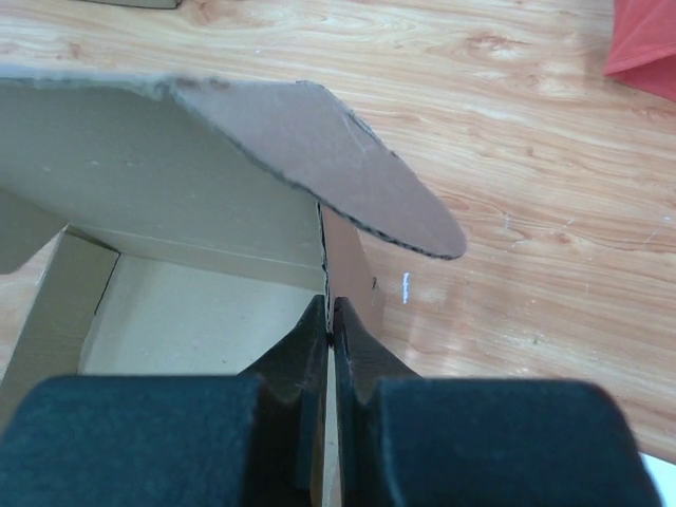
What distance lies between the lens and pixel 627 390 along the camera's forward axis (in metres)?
0.298

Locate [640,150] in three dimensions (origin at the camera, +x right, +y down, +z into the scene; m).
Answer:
(0.262, -0.086, 0.348)

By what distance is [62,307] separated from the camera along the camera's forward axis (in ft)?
1.110

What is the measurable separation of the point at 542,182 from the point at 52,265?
41.0cm

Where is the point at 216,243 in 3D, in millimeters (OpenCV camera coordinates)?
(-77, -5, 264)

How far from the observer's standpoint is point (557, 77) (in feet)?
1.245

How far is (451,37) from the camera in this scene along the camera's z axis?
1.339ft

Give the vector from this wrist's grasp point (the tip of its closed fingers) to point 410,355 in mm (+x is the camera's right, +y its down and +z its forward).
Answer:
(66, 63, 177)

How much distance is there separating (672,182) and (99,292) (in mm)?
499

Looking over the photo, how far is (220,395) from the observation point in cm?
3.3

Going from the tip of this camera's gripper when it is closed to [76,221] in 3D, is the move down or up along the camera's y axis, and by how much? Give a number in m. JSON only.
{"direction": "up", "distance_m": 0.041}

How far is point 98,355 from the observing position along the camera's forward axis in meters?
0.354

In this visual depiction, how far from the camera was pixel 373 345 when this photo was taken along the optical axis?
0.097 metres

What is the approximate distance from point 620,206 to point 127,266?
0.429 metres

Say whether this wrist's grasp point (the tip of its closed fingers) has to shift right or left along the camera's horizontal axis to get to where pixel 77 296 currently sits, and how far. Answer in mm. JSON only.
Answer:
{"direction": "left", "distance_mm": 213}

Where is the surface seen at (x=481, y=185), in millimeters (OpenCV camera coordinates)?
(128, -57, 359)

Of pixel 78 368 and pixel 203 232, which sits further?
pixel 78 368

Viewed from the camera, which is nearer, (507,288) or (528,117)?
(507,288)

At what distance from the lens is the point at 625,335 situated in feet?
1.013

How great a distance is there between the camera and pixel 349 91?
0.406 metres

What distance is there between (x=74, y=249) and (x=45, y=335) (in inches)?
2.89

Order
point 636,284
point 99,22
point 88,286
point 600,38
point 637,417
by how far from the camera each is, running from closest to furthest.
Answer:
point 637,417 < point 636,284 < point 88,286 < point 600,38 < point 99,22

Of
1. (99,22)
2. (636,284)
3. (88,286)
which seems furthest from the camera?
(99,22)

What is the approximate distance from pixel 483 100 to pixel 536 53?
0.240ft

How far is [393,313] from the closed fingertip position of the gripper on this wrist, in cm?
19.9

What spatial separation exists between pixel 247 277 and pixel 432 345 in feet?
0.526

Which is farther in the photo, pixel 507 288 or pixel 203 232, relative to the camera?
pixel 507 288
